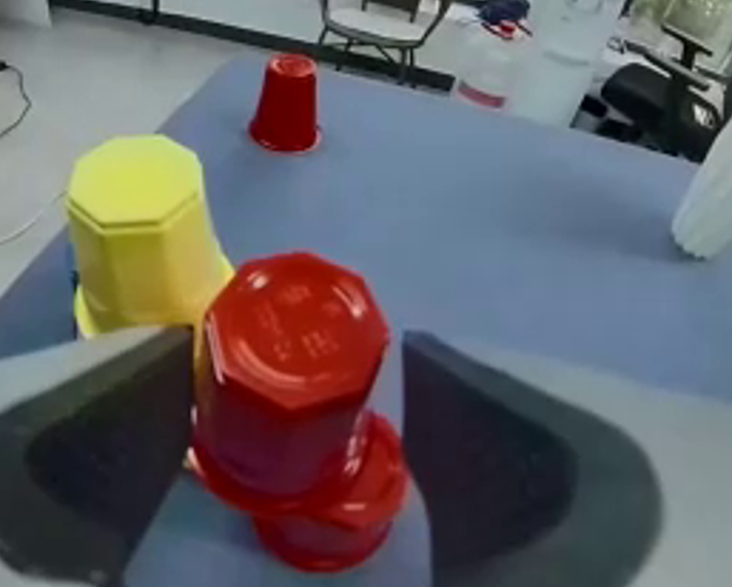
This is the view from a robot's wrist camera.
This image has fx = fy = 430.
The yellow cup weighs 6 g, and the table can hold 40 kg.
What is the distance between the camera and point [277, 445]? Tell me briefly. It's about 11.6 cm away.
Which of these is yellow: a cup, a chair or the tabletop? Cup
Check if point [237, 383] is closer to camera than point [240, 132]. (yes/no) Yes
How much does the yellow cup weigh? The yellow cup weighs 6 g.
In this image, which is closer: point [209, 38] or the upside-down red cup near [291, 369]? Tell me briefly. The upside-down red cup near [291, 369] sits closer.
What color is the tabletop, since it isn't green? Blue
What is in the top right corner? It's a black office chair.
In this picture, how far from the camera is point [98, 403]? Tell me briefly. About 6.8 cm from the camera.
